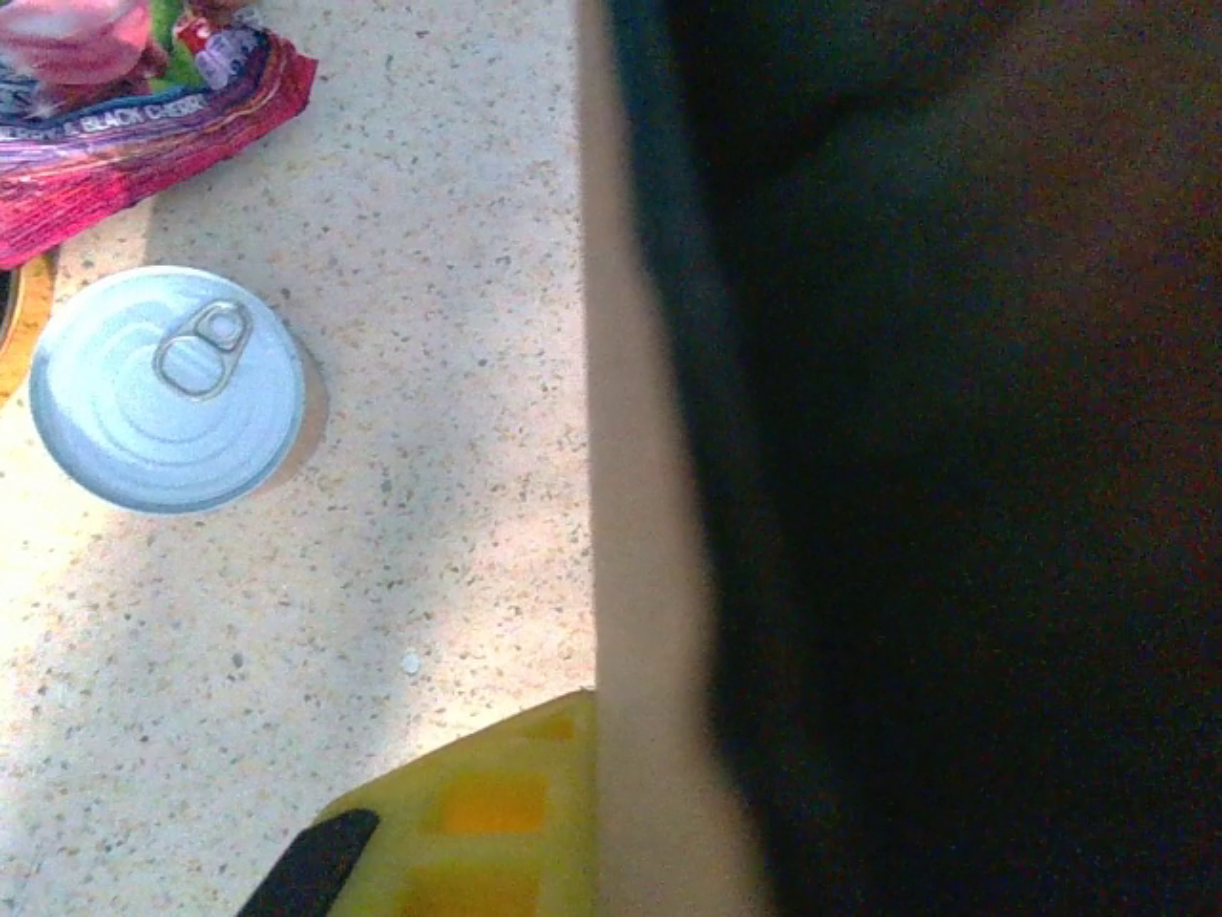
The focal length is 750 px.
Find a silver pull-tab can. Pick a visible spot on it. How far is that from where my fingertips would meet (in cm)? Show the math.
Where the fingertips would meet: pixel (621, 730), depth ≈ 9.3 cm
Silver pull-tab can: pixel (168, 388), depth ≈ 22.1 cm
Forward = object depth - fingertip depth = 22.1 - 9.3 = 12.8 cm
Right of the fingertips ≈ -13.4 cm
Down from the fingertips ≈ -5.5 cm
Total distance = √(forward² + right² + down²) = √(12.8² + (-13.4)² + (-5.5)²) = 19.3 cm
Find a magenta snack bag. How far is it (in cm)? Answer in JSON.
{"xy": [134, 115], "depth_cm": 24.0}
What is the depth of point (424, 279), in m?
0.30
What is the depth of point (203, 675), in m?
0.28
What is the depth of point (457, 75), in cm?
30.5
